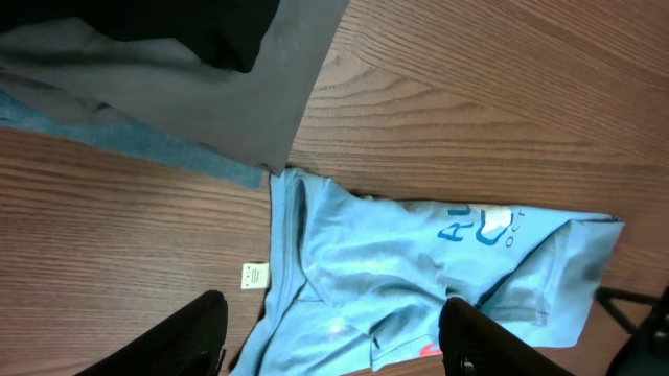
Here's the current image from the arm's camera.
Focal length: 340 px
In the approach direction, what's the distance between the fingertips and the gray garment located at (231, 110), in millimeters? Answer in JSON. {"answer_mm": 120}
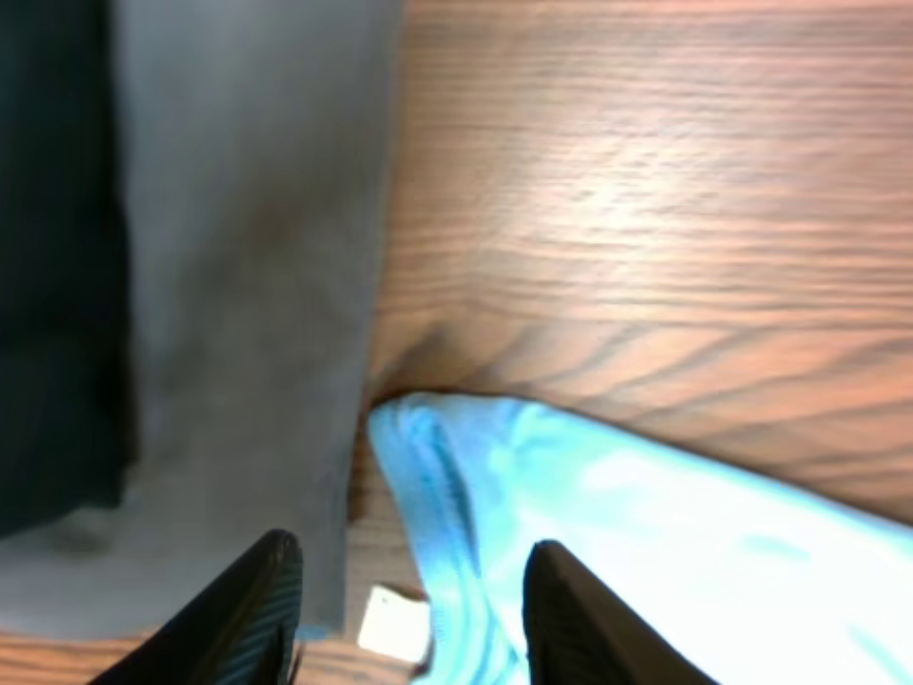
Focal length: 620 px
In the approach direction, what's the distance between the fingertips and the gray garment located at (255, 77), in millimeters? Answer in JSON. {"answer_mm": 73}
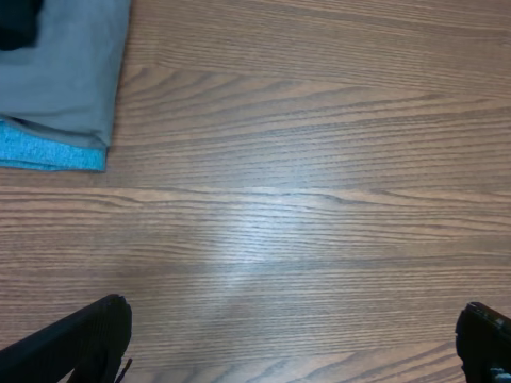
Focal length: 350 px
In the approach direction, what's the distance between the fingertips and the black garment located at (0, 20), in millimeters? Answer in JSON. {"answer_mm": 184}
